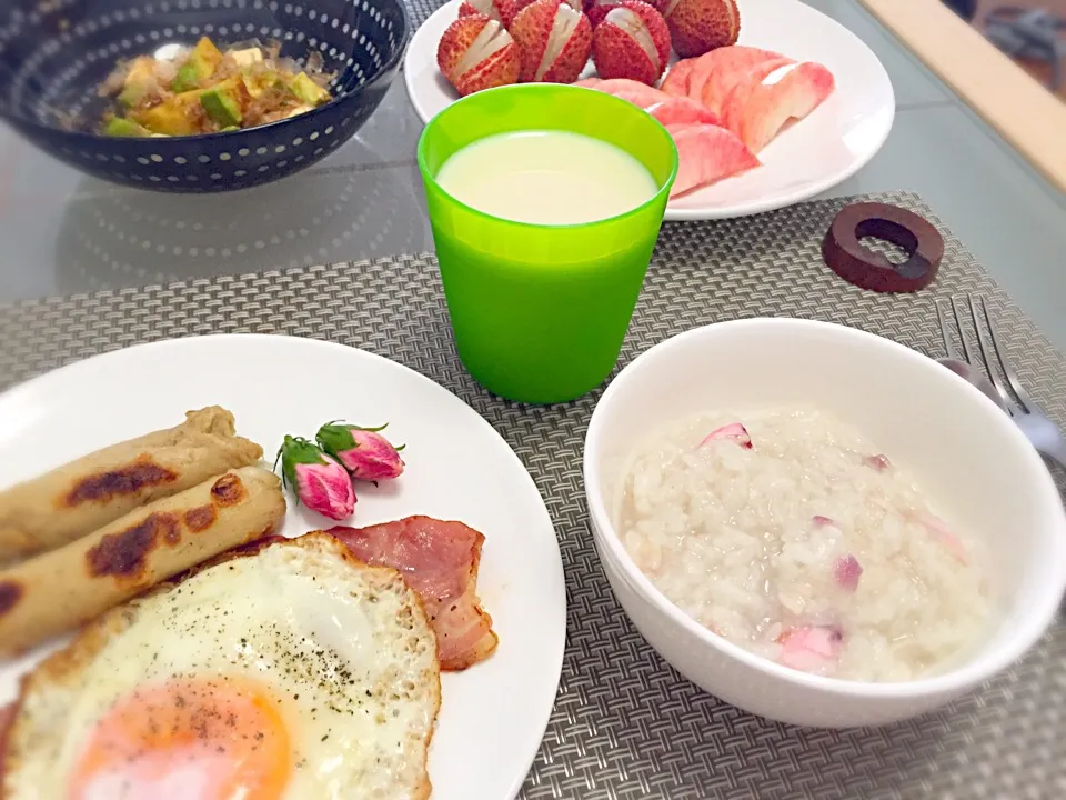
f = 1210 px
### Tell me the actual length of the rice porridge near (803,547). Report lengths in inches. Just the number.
4

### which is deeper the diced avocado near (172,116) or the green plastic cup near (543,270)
diced avocado

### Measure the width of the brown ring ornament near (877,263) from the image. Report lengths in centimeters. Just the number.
5

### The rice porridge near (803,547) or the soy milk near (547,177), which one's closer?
rice porridge

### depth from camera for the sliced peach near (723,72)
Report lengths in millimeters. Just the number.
510

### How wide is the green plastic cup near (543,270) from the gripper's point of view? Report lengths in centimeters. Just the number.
7

